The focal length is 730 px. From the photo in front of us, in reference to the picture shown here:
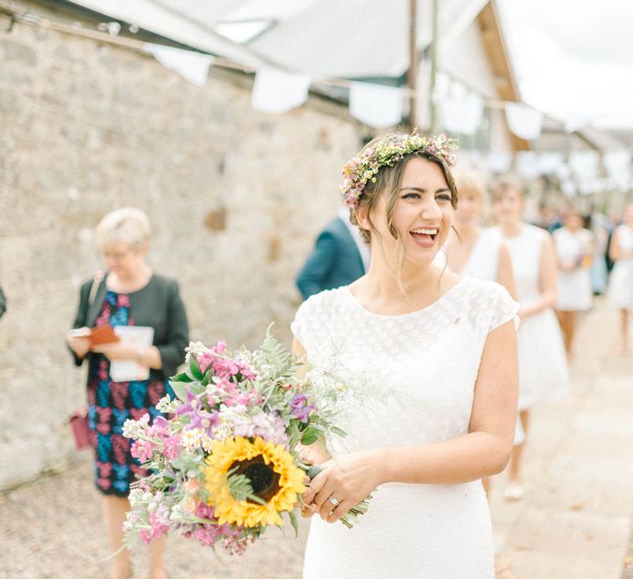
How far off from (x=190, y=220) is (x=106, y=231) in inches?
119

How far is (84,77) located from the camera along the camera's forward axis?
529cm

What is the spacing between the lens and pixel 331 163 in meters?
9.21

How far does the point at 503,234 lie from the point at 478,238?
85 centimetres

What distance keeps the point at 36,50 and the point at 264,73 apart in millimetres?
2329

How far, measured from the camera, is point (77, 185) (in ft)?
17.3

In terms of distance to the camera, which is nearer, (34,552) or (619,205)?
(34,552)

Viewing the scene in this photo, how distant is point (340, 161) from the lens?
31.0 ft

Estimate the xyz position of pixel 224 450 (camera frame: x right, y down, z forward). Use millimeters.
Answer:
(-193, 339, 1525)

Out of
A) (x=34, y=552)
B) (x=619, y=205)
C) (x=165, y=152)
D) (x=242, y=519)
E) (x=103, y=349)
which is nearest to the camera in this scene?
(x=242, y=519)

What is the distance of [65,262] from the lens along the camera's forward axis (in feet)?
17.0

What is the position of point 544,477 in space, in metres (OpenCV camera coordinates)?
(1.69, 1.40, 5.39)

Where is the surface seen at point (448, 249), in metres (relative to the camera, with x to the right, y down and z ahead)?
(0.76, -0.23, 4.19)

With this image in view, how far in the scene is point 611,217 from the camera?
29179mm

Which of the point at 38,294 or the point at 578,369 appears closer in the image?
the point at 38,294

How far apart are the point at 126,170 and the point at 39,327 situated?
147cm

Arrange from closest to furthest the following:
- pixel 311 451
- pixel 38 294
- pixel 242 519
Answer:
pixel 242 519 < pixel 311 451 < pixel 38 294

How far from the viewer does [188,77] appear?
5.76 meters

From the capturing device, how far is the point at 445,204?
2.02 m

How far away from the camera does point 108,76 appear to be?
552 centimetres

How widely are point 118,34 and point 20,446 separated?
11.0ft

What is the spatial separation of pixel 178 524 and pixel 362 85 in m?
6.59

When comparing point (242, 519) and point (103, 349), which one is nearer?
point (242, 519)
